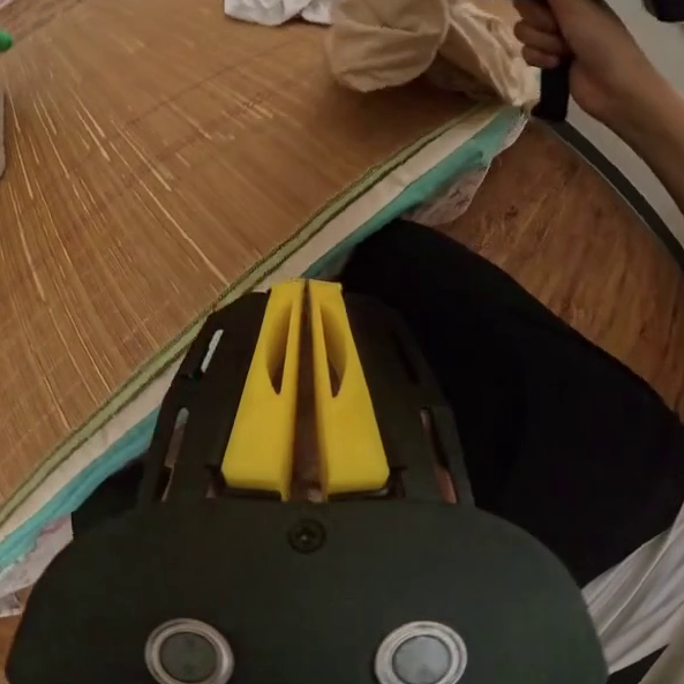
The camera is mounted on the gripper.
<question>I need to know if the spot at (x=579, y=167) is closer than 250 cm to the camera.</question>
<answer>yes</answer>
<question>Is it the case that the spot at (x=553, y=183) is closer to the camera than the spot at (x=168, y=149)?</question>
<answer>no</answer>
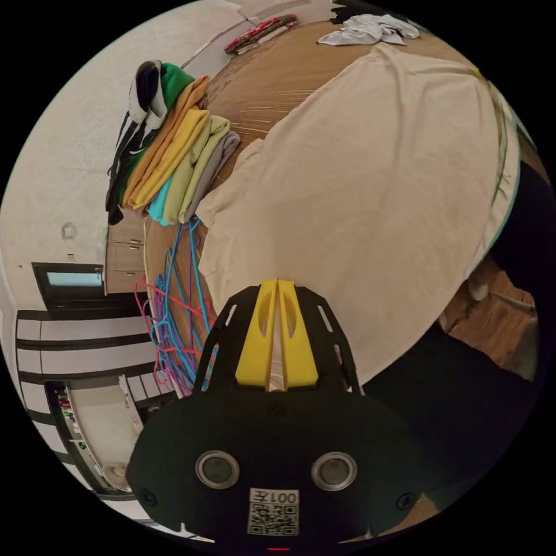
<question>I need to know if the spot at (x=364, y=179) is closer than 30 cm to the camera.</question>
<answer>yes</answer>
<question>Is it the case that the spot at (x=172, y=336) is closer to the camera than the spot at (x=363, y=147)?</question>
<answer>no</answer>
